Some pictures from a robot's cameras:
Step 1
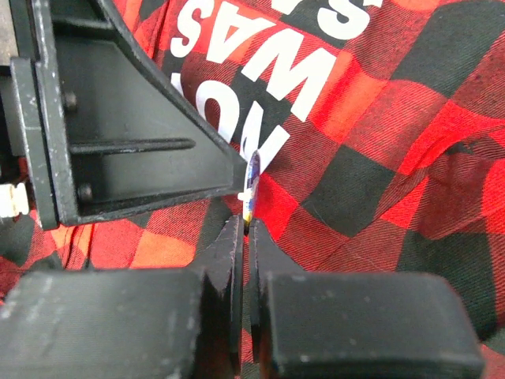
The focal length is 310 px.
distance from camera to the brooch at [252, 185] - 0.140 m
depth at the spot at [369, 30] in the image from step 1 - 0.156 m
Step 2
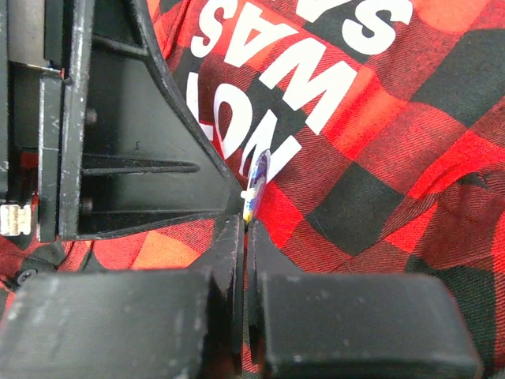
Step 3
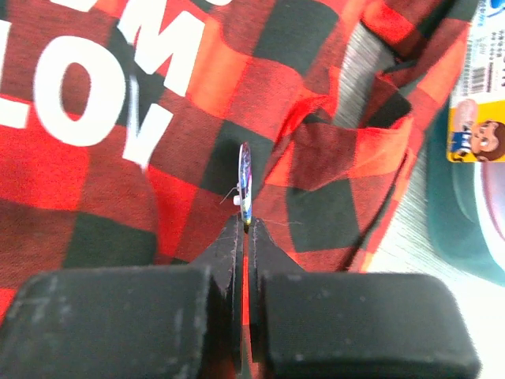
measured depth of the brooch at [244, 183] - 0.127 m
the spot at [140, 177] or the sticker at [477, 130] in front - the spot at [140, 177]
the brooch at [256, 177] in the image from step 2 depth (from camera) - 0.143 m
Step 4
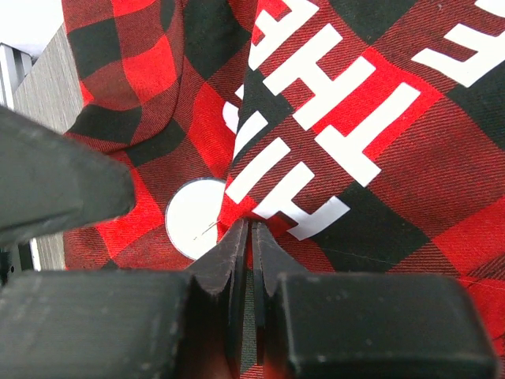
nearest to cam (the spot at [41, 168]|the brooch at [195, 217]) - the spot at [41, 168]
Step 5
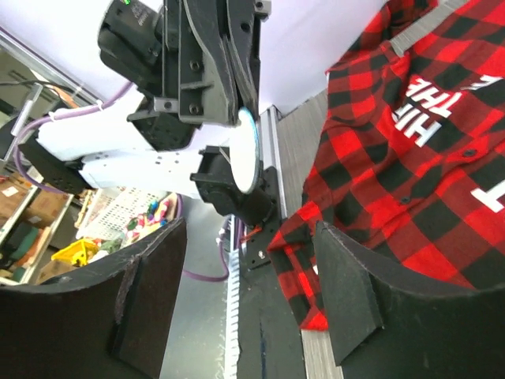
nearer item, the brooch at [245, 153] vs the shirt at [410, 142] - the brooch
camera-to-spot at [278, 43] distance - 0.642 m
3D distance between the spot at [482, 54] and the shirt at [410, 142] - 0.147 m
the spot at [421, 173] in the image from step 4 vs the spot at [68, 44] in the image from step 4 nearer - the spot at [421, 173] in the image from step 4
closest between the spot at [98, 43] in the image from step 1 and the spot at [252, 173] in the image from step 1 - the spot at [98, 43] in the image from step 1
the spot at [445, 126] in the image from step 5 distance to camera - 0.376 m
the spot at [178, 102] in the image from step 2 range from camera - 0.111 m
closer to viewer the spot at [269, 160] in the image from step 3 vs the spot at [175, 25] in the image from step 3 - the spot at [175, 25] in the image from step 3
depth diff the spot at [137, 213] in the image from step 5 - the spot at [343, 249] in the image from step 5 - 0.779 m
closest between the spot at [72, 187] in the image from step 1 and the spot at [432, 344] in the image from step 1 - the spot at [432, 344] in the image from step 1
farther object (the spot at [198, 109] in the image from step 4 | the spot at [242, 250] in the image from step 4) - the spot at [198, 109] in the image from step 4
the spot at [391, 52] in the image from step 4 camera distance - 0.116 m
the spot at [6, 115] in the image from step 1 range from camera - 0.094 m
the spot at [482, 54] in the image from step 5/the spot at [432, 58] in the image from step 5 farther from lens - the spot at [432, 58] in the image from step 5
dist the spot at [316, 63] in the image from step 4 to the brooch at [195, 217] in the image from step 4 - 0.092 m
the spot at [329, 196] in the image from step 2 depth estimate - 0.155 m
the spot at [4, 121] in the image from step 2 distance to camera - 0.079 m
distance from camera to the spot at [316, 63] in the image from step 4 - 0.125 m
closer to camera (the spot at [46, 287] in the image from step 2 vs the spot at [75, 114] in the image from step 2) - the spot at [46, 287] in the image from step 2
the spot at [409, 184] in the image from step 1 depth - 0.143 m
